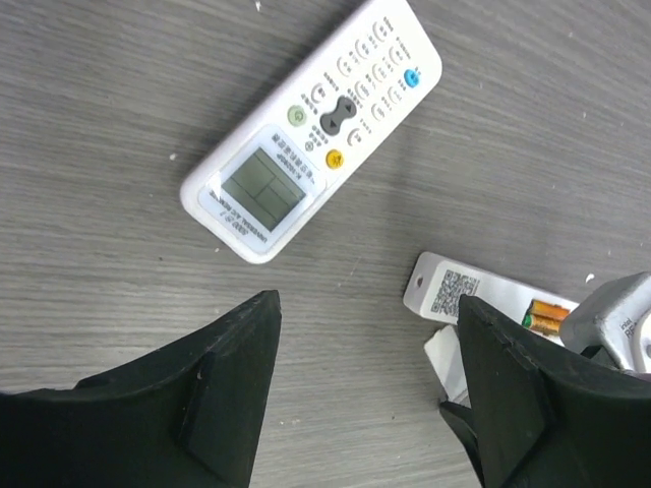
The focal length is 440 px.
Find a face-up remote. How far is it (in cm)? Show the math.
Location: (284, 162)
Endpoints: (277, 88), (359, 165)
Size in pixels = √((359 − 277)² + (165 − 88)²) = 112 px
Physical size ≈ 4.8 cm
Depth = focal length × physical size / size in pixels = 440 × 4.8 / 112 = 18.9 cm
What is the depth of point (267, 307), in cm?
13.1
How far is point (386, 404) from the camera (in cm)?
28.2
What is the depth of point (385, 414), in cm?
28.4
